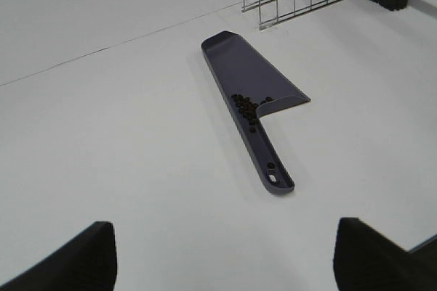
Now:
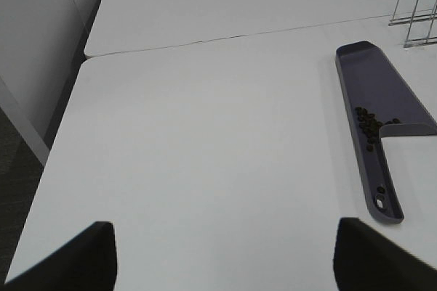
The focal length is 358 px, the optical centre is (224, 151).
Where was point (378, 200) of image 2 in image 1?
[271, 175]
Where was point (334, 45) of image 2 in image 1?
[197, 40]
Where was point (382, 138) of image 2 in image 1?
[261, 118]
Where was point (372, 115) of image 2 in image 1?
[247, 99]
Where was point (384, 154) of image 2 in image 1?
[265, 132]
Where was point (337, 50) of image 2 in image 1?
[202, 45]
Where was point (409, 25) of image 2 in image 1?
[259, 8]
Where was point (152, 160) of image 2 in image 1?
[37, 204]
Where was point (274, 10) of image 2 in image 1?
[132, 16]
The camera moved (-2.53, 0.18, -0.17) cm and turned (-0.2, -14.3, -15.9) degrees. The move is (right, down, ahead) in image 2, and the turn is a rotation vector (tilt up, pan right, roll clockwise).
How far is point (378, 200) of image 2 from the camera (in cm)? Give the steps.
Same point in image 1: (271, 175)
Lens distortion: small
Corrected for the turn = (271, 175) rotated by (0.2, 14.3, 15.9) degrees = (357, 201)
Parallax in x = 357 - 378 = -21 px
Pixels from centre = 357 - 224 = 133 px
Depth = (focal length * move right - pixels from centre * move ahead) / parallax = (358 * (-2.53) - 133 * (-0.17)) / (-21) = (-905.74 - (-22.61)) / (-21) = -883.13 / (-21) = 42.1 cm
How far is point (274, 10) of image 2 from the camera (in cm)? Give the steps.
Same point in image 1: (132, 16)
Lens distortion: small
Corrected for the turn = (132, 16) rotated by (0.2, 14.3, 15.9) degrees = (262, 10)
Parallax in x = 262 - 274 = -12 px
Pixels from centre = 262 - 224 = 38 px
Depth = (focal length * move right - pixels from centre * move ahead) / parallax = (358 * (-2.53) - 38 * (-0.17)) / (-12) = (-905.74 - (-6.46)) / (-12) = -899.28 / (-12) = 74.9 cm
